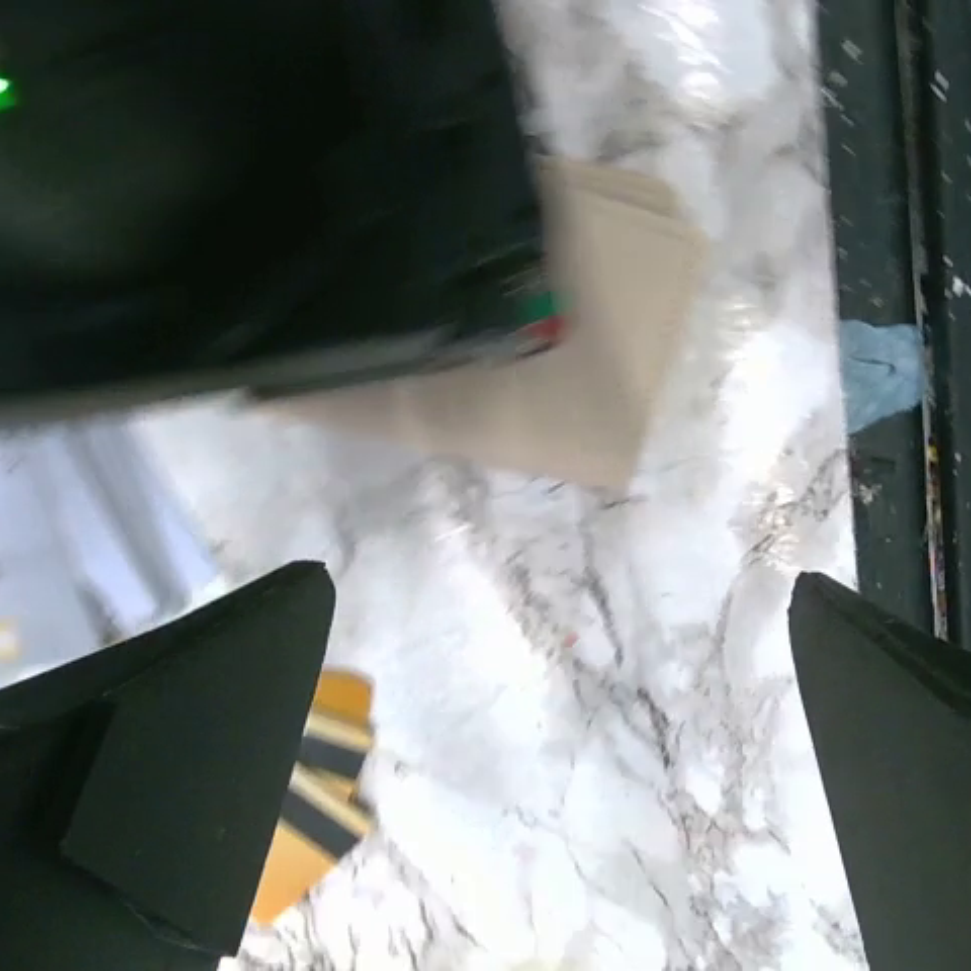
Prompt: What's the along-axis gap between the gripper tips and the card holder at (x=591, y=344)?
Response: ~88 millimeters.

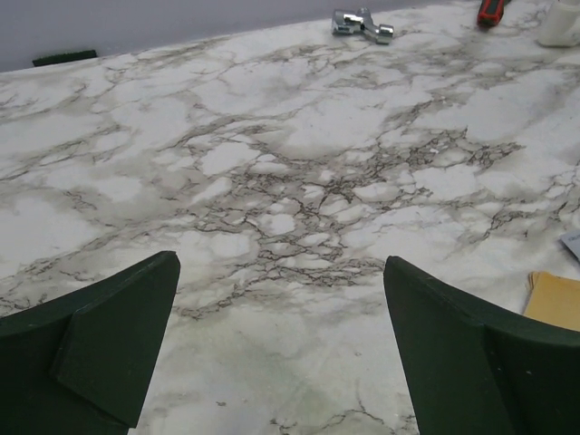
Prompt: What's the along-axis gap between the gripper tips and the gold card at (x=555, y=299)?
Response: ~33 millimeters.

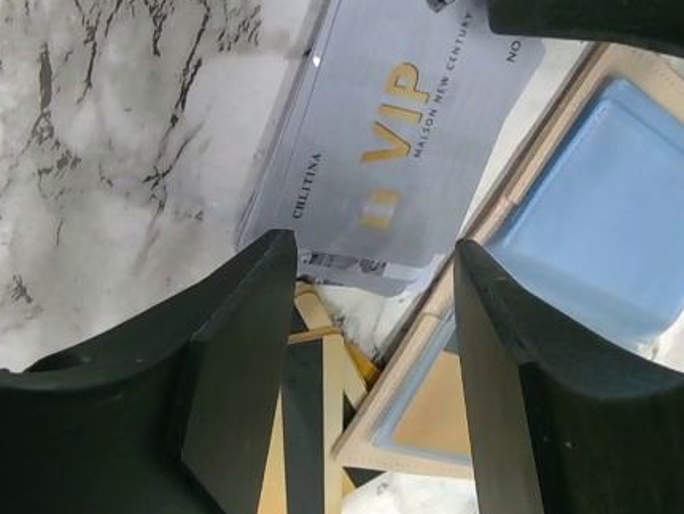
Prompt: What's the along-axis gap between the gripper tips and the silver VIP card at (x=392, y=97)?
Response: ~32 millimeters.

